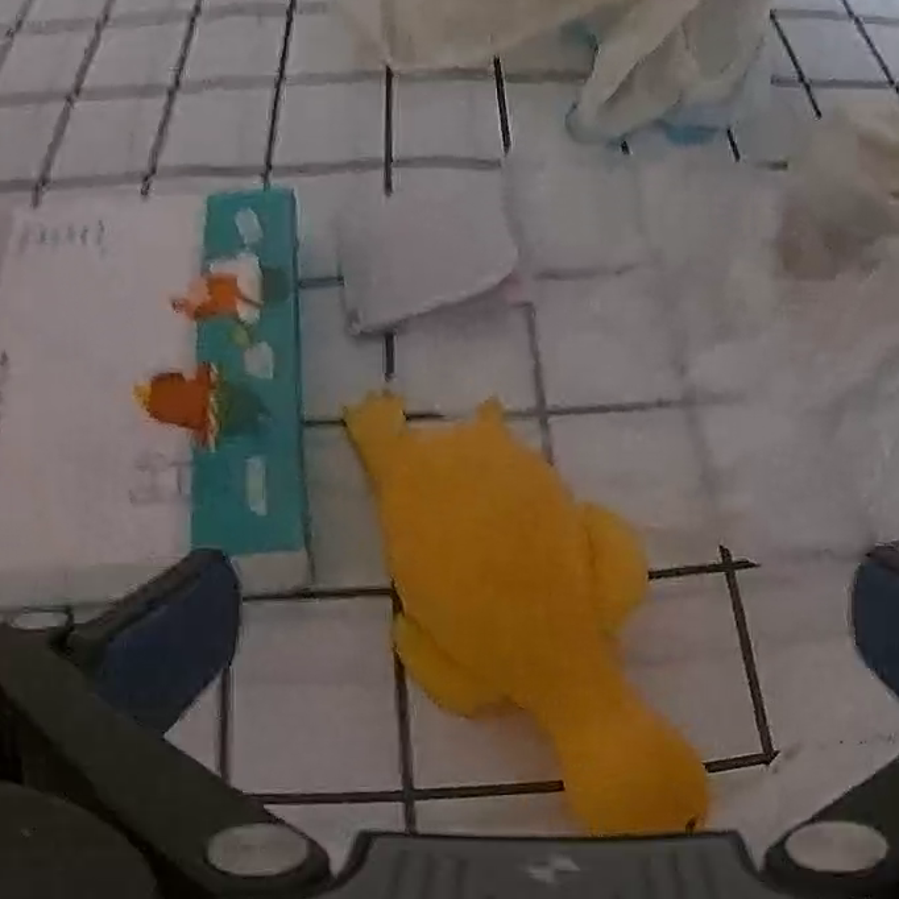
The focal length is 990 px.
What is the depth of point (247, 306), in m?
0.235
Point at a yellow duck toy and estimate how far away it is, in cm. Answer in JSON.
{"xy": [521, 580], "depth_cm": 19.3}
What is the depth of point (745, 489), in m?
0.239
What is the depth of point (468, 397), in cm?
25.0
